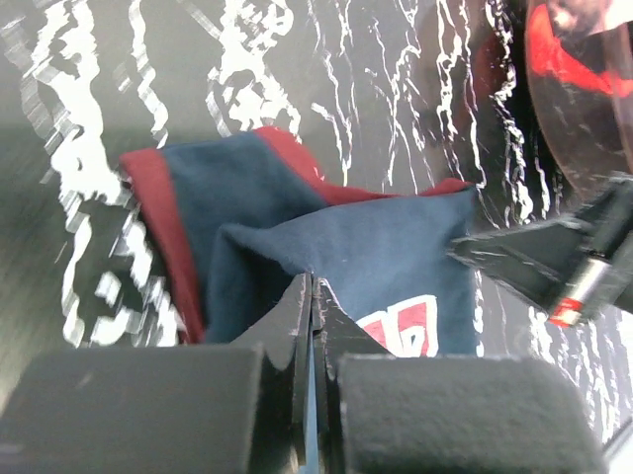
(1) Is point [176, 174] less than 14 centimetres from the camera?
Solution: No.
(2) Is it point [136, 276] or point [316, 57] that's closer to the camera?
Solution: Point [136, 276].
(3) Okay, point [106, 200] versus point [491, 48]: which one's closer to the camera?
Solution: Point [106, 200].
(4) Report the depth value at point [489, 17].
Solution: 44.2 centimetres.
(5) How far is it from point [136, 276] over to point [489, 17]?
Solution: 46.9 centimetres.
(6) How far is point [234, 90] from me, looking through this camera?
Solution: 25.1 centimetres.
